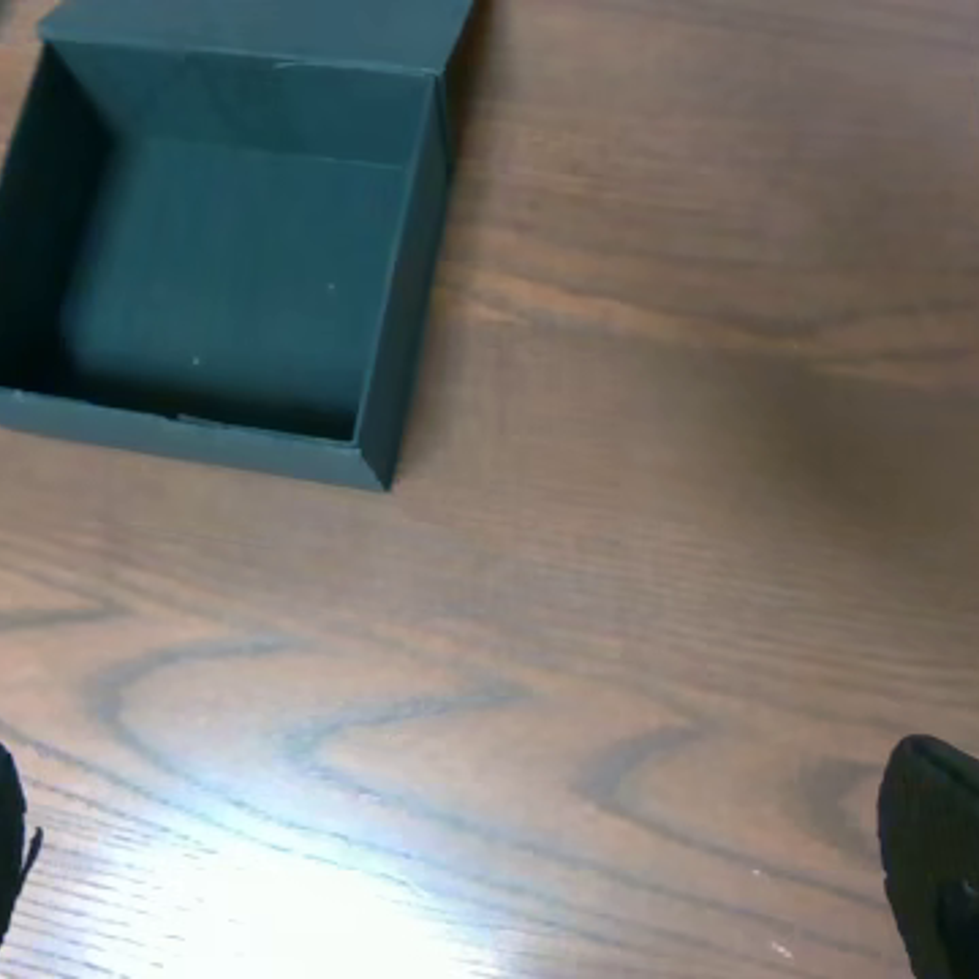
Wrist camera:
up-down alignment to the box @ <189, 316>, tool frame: down by 41 mm
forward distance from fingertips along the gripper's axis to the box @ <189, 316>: 388 mm
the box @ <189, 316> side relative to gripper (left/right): left
